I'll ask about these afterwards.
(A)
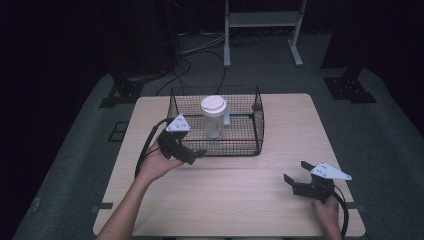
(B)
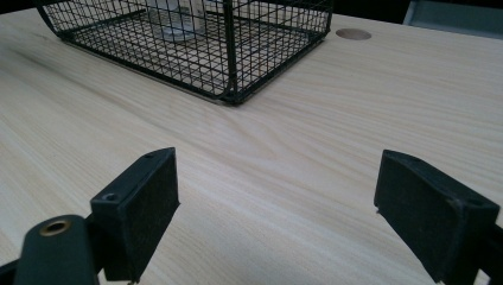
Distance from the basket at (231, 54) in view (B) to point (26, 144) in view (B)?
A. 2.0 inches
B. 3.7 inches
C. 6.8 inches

C

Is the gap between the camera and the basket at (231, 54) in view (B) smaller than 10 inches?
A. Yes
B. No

A

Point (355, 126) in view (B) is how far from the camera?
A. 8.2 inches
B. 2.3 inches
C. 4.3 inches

A

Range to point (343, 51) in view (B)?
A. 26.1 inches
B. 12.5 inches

B

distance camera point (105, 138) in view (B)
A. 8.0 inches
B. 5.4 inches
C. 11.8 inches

A

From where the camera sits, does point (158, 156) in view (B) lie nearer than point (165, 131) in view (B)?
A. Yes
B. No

A

